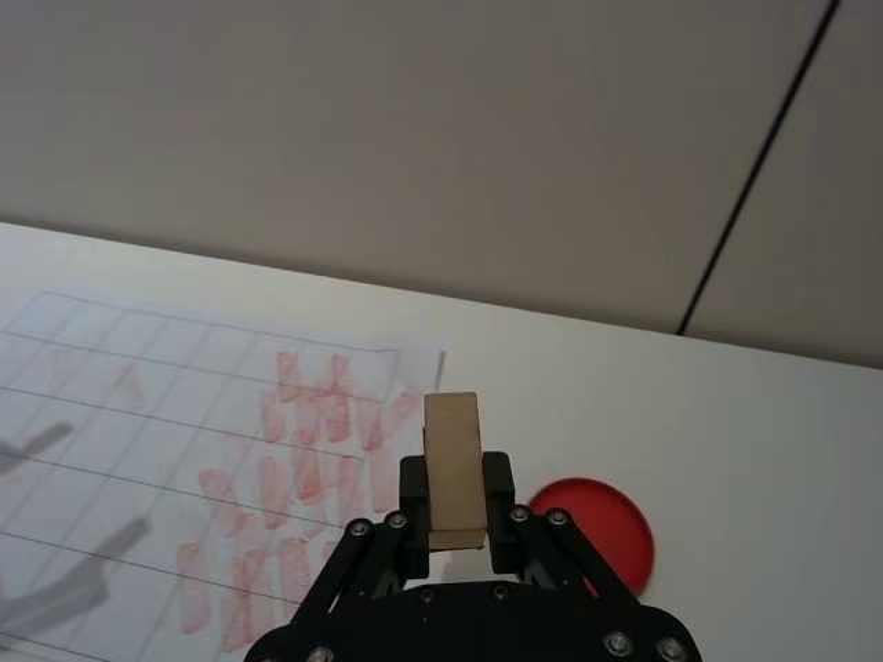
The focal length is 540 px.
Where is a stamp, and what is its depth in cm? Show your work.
Pixel: (451, 465)
Endpoints: (449, 393), (459, 549)
Apparent span = sqrt((459 - 449)^2 + (549 - 393)^2) = 156 px
Real span: about 4.7 cm
Distance from the camera = focal length * real span / apparent span = 540 * 4.7 / 156 = 16.3 cm
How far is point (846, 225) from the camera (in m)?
0.325
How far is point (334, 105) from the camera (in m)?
0.338
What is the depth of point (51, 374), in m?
0.336
